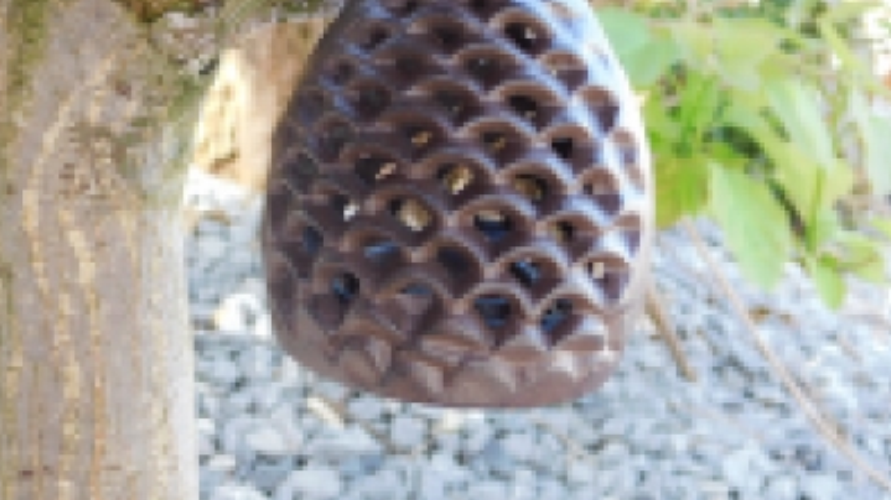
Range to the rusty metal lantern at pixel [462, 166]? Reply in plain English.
Roughly 432 mm from the viewpoint.

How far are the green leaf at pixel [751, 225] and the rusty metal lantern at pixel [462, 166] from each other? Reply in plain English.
That's roughly 278 mm.

